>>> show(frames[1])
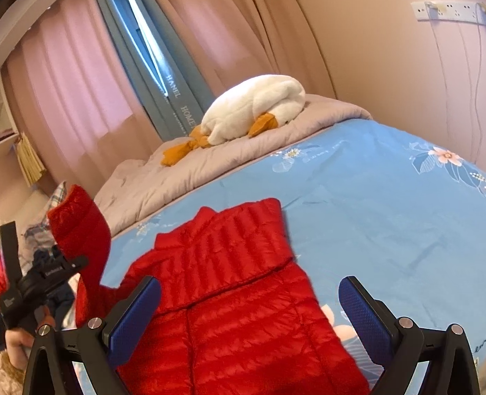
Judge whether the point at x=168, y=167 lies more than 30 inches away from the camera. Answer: Yep
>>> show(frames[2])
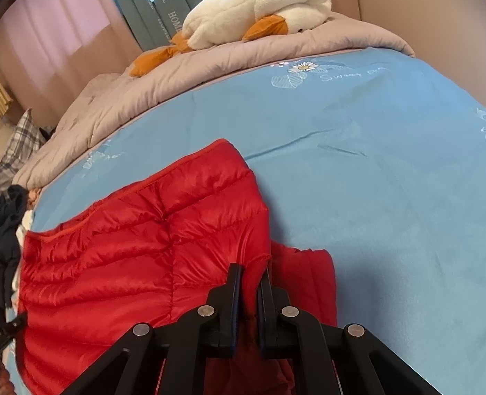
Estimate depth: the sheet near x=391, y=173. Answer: 7.1 inches
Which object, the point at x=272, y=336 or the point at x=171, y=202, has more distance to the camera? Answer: The point at x=171, y=202
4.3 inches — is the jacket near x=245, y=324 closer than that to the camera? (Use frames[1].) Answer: Nope
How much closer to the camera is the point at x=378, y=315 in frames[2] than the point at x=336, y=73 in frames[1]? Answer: 44.6 inches
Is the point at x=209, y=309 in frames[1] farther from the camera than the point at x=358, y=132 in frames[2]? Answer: Yep
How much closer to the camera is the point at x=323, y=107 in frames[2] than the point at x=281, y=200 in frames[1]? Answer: 8.6 inches
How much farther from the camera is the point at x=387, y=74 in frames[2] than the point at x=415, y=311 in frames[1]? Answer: 5.0 inches
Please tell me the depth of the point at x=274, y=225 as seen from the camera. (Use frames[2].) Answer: 7.5 inches
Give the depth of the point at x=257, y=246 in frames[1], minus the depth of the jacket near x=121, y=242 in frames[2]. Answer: 7.6 inches
